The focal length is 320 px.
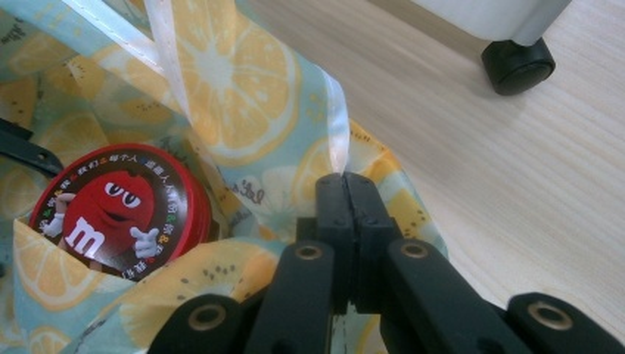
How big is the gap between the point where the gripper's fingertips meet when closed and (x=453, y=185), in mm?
115

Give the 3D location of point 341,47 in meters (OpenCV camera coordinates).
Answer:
(0.022, -0.097, 0.241)

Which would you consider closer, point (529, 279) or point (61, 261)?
point (61, 261)

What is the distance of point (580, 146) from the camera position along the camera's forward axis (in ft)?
0.660

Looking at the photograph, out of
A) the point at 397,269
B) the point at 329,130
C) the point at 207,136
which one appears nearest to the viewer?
the point at 397,269

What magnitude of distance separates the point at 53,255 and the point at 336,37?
0.716 feet

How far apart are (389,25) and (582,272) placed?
204 mm

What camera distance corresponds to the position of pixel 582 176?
7.64 inches

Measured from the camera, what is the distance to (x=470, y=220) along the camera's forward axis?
0.188 meters

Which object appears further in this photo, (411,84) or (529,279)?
(411,84)

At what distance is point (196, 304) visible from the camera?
57 millimetres

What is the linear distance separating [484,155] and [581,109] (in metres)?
0.076

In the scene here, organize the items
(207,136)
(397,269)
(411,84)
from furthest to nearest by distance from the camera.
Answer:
(411,84) → (207,136) → (397,269)

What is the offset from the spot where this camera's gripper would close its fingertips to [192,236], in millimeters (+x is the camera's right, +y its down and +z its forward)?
(-54, 16, 9)

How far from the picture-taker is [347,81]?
22.9 cm

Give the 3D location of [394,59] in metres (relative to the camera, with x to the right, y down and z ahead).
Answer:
(0.060, -0.086, 0.234)

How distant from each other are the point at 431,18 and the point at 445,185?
0.137m

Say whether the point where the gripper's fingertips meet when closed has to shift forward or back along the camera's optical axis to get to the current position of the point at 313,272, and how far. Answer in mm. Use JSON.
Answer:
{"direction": "back", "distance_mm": 49}

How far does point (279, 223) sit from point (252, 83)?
0.050 metres

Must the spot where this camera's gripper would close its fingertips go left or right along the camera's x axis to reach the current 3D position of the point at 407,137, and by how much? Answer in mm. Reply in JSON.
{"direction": "right", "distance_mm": 54}

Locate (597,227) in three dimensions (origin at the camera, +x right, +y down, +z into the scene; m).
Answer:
(0.164, 0.029, 0.182)

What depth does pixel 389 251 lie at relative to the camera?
0.230ft

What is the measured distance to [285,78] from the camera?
11.2 cm

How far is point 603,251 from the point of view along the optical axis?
178 millimetres

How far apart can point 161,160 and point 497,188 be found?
0.186m

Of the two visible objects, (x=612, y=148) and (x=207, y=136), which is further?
(x=612, y=148)

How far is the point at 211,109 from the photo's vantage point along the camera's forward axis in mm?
136
